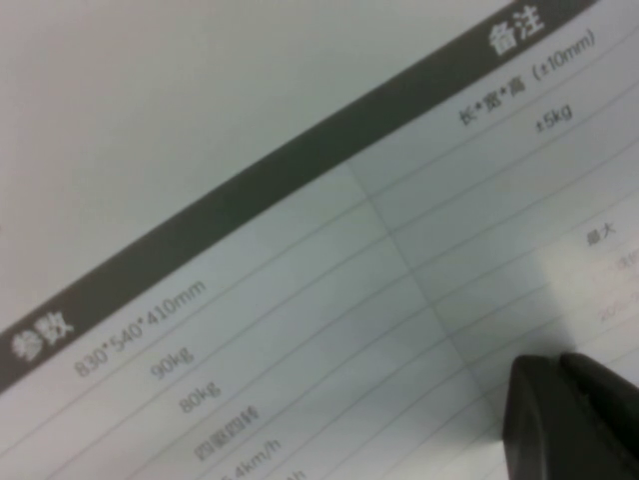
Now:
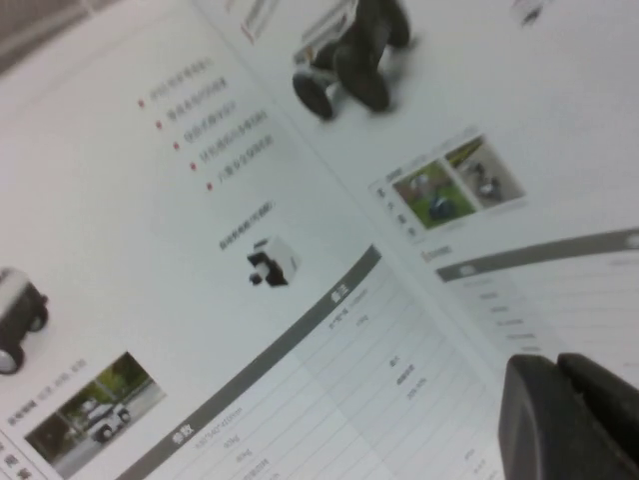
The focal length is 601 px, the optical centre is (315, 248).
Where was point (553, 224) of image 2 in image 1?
out of view
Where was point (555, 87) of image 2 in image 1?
out of view
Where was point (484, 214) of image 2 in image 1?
out of view
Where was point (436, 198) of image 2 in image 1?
out of view
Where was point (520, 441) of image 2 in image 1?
on the gripper
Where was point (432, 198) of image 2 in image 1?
out of view
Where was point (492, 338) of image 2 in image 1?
out of view
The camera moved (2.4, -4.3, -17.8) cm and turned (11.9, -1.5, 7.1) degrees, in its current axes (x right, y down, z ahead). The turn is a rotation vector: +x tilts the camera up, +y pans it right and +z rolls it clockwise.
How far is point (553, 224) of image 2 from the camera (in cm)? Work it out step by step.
In image 1: out of view, so can't triangulate
Estimated depth ≈ 31.3 cm
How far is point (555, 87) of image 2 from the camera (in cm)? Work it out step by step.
In image 1: out of view, so can't triangulate
Estimated depth ≈ 32.3 cm
